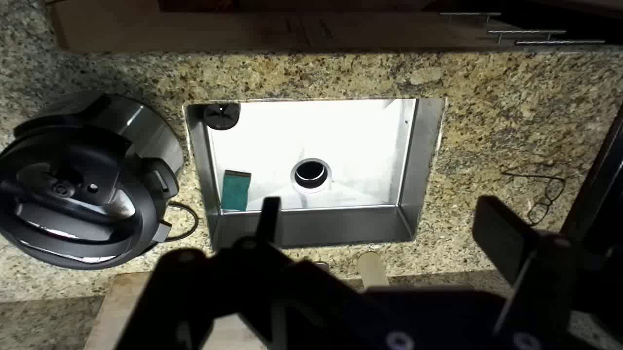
dist the bench at <511, 121> to the lidded cooker at <73, 194> ... 0.792 m
distance camera to the green sponge at <236, 190> ... 0.919 m
nearest pick (the lidded cooker at <73, 194>, the spot at pixel <340, 131>) ... The lidded cooker at <73, 194>
camera depth of the spot at pixel <94, 281> ... 0.879 m
the sink at <351, 225> z-depth ... 0.979 m
deeper of the bench at <511, 121> and the spot at pixel <383, 186> ... The spot at pixel <383, 186>
farther from viewpoint the spot at pixel <514, 78> vs the spot at pixel <132, 63> ... The spot at pixel <514, 78>
measured depth of the spot at pixel <213, 106> ... 0.770 m
